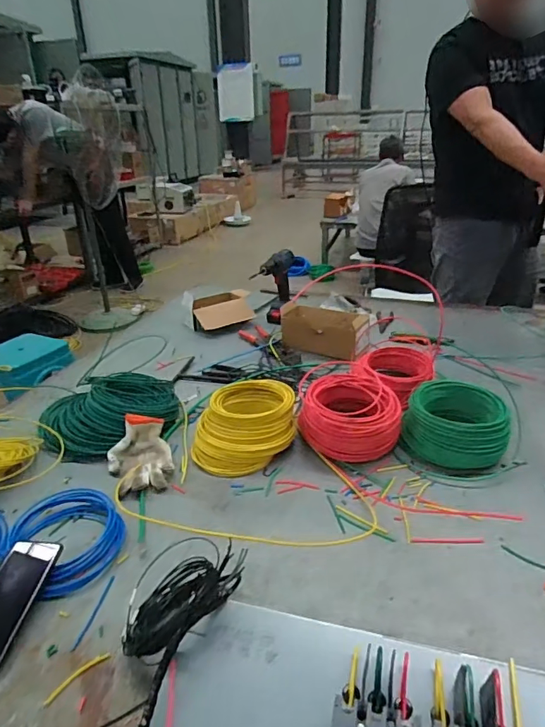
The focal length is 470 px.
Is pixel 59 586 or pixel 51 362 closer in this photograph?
pixel 59 586

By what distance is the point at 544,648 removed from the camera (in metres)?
0.547

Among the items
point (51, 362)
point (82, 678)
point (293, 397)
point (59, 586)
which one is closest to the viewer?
point (82, 678)

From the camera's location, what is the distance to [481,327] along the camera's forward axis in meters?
1.316

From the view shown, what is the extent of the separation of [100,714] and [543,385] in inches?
41.38

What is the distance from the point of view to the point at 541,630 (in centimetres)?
57.1

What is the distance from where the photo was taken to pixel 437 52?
1.409 metres

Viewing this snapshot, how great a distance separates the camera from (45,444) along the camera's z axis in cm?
89.4

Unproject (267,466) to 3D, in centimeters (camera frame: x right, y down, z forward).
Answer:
(-1.0, 18.3, 84.5)

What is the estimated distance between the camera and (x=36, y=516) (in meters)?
0.719

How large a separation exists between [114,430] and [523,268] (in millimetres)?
1381

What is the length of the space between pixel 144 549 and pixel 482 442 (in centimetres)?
57.4

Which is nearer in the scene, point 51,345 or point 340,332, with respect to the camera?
point 340,332

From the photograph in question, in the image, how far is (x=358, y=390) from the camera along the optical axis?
0.920m

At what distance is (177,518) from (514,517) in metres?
0.516

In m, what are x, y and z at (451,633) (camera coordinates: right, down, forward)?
(0.214, 0.324, 0.569)

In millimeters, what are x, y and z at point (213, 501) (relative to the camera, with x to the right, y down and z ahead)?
(-96, 224, 770)

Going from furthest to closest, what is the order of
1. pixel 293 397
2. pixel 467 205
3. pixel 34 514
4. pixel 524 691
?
1. pixel 467 205
2. pixel 293 397
3. pixel 34 514
4. pixel 524 691

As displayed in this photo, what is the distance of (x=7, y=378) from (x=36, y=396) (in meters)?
0.755

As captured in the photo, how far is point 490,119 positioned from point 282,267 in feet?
2.235

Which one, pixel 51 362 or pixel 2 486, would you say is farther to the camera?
pixel 51 362

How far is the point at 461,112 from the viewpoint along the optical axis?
1.324 metres

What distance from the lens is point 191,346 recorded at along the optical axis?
1.305 m
